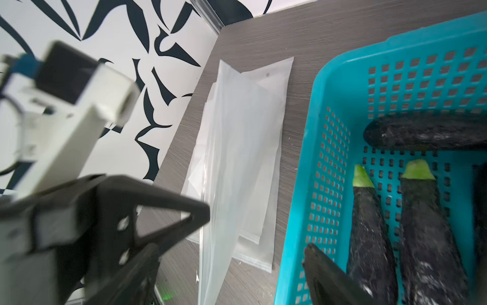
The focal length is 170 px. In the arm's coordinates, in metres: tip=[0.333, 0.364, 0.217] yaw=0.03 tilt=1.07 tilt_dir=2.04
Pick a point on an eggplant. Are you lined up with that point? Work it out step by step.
Eggplant: at (371, 264)
Going straight down, the gripper lands at: (295, 248)
Gap right in the picture ≈ 0.051 m
Gap up in the picture ≈ -0.014 m
Picture right, in the arm's axes = (cos(yaw), sin(yaw)) = (cos(0.03), sin(0.03)) = (1.000, 0.030)
Picture up, in the arm's axes = (-sin(yaw), cos(yaw)) = (-0.030, 1.000)
Move = gap right · picture right + gap up · picture up = 0.051 · (1.000, 0.030) + (-0.014) · (-0.030, 1.000) = (0.051, -0.012) m
New position = tip + move = (0.333, 0.364) + (0.051, -0.012) = (0.384, 0.352) m
Distance to move = √(0.051² + (-0.012)²) = 0.052 m
Lined up (within 0.02 m)? 0.052 ≥ 0.02, so no
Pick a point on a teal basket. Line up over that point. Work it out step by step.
Teal basket: at (421, 72)
Going straight down, the gripper lands at: (295, 248)
Gap right in the picture ≈ 0.136 m
Gap up in the picture ≈ 0.144 m
Picture right, in the arm's axes = (cos(yaw), sin(yaw)) = (cos(0.03), sin(0.03)) = (1.000, 0.030)
Picture up, in the arm's axes = (-sin(yaw), cos(yaw)) = (-0.030, 1.000)
Move = gap right · picture right + gap up · picture up = 0.136 · (1.000, 0.030) + 0.144 · (-0.030, 1.000) = (0.132, 0.148) m
New position = tip + move = (0.333, 0.364) + (0.132, 0.148) = (0.465, 0.512) m
Distance to move = √(0.132² + 0.148²) = 0.198 m
Already lined up (within 0.02 m)? 0.198 ≥ 0.02, so no
